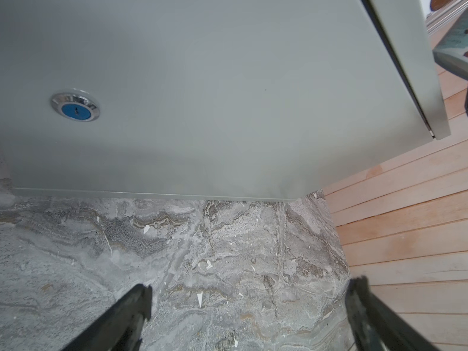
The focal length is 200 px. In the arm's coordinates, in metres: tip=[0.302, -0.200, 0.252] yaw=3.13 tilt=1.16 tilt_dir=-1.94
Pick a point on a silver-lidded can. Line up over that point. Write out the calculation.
Silver-lidded can: pixel (464, 52)
Where the gripper would land: (123, 309)
Offset right in the picture ≈ 0.178 m
Offset up in the picture ≈ 0.202 m
Picture right, in the arm's axes = (cos(yaw), sin(yaw)) = (cos(3.13), sin(3.13)) = (-1.000, 0.012)
Picture up, in the arm's axes = (-sin(yaw), cos(yaw)) = (-0.012, -1.000)
Move = offset right × picture right + offset up × picture up = 0.178 × (-1.000, 0.012) + 0.202 × (-0.012, -1.000) = (-0.180, -0.200) m
New position = tip + move = (0.302, -0.200) + (-0.180, -0.200) = (0.122, -0.400) m
Length of the move = √((-0.180)² + (-0.200)²) = 0.269 m
Lined up to begin with (within 0.02 m)? 0.269 ≥ 0.02, so no
